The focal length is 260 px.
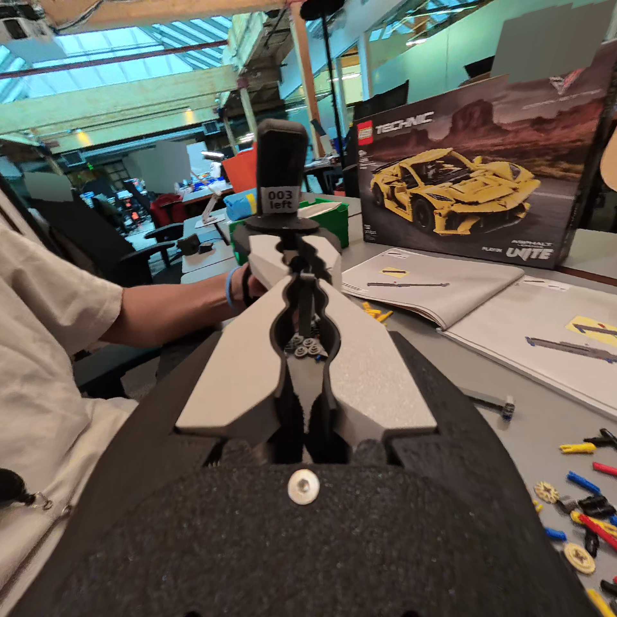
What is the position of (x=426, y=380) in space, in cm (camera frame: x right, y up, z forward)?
(3.5, -2.1, 7.6)

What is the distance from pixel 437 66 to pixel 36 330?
220.91 inches

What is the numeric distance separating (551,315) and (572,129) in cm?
23.2

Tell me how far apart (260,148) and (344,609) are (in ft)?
0.87

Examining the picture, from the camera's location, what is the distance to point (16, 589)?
0.18 meters

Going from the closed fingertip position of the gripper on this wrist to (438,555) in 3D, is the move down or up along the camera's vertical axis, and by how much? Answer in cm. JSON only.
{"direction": "down", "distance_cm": 5.5}

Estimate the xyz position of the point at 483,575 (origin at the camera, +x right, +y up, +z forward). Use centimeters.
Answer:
(2.7, -4.1, 4.0)

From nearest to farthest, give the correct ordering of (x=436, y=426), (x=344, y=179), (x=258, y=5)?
(x=436, y=426), (x=344, y=179), (x=258, y=5)

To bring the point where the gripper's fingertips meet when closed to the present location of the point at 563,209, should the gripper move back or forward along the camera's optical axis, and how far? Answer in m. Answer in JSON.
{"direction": "forward", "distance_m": 0.205}

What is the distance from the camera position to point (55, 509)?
0.706 ft

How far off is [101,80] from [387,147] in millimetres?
7109

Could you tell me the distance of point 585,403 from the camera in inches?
8.85

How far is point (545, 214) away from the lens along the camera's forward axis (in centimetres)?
37.4

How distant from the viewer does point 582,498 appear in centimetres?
17.6

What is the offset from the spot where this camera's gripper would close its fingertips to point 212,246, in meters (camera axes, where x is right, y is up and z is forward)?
(-0.353, 0.212, 0.799)

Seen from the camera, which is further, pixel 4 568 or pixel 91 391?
pixel 91 391

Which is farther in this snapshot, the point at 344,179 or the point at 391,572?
the point at 344,179

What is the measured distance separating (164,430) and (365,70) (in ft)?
22.28

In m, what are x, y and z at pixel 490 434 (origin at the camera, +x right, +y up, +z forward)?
(0.044, -0.030, 0.062)

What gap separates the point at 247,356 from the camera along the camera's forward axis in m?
0.08

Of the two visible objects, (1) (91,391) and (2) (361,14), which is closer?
(1) (91,391)

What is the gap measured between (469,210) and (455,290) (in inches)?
6.58

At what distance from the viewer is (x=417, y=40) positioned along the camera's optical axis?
13.941 feet

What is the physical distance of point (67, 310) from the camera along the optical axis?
0.36 meters

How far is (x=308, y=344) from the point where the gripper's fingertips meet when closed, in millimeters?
227

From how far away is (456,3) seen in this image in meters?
3.81

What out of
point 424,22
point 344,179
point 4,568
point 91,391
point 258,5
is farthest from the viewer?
point 424,22
